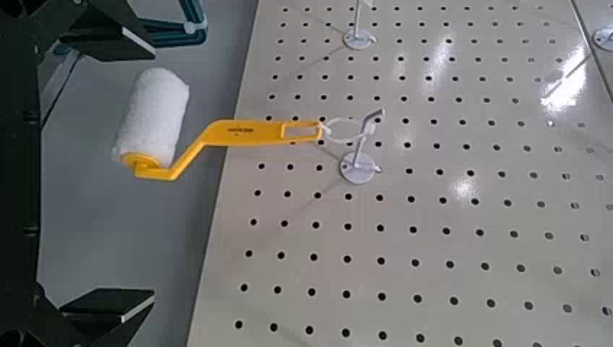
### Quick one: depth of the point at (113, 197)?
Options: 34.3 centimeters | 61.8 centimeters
34.3 centimeters

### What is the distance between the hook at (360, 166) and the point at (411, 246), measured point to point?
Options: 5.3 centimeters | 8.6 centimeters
8.6 centimeters

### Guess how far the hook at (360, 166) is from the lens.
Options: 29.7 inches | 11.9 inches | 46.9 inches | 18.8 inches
11.9 inches

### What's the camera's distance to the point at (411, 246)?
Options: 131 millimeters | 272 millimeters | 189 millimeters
272 millimeters

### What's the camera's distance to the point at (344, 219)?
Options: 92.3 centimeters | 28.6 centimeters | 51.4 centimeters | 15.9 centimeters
28.6 centimeters

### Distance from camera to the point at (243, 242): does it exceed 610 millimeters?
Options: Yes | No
No

